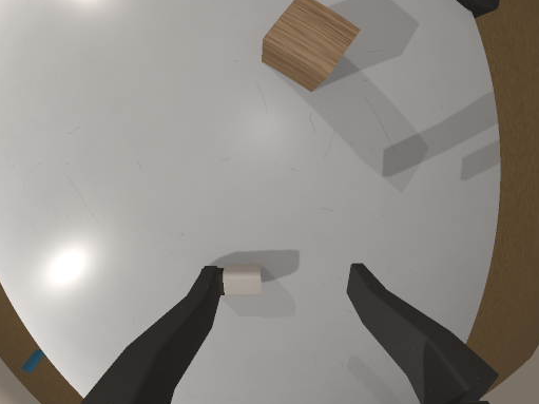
Input: Does the block appear on the left or right relative to the tool tip?
A: left
B: right
Output: B
Input: If the end effector travels 3 cm straight along where it's pointed, does it stop short of the spot at pixel (148, 274)?
A: No
B: Yes
Output: B
Input: Advance the TCP 6.3 cm along its approach direction: would it remain short of the block?
A: Yes
B: No
Output: B
Input: So how far away from us is the spot at pixel (150, 251) in this picture?
A: 10.1 cm
B: 5.8 cm
C: 17.6 cm
D: 30.7 cm
Output: C
Input: Up or down relative to the camera picture to get the arm pointing at the block?
A: down
B: up
Output: B
Input: Does the spot at pixel (150, 251) lie on the left-hand or right-hand side of the gripper?
A: left
B: right
Output: A
Input: Identify whether the spot at pixel (148, 274) is left or right of the gripper in the image.
A: right
B: left
Output: B
